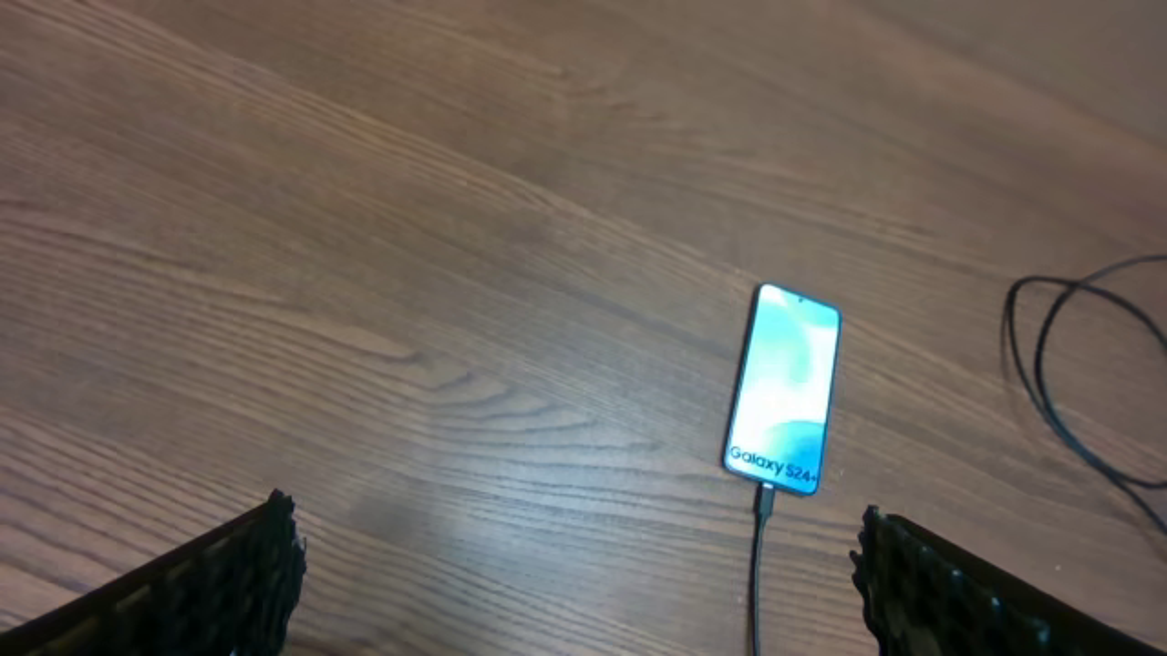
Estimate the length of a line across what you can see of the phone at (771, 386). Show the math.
True size ≈ 7.6 cm
Endpoints: (739, 380), (831, 398)
Apparent size = √((831 − 739)² + (398 − 380)²) = 94 px
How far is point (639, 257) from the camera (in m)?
0.47
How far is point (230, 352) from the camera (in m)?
0.39
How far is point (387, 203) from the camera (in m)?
0.44
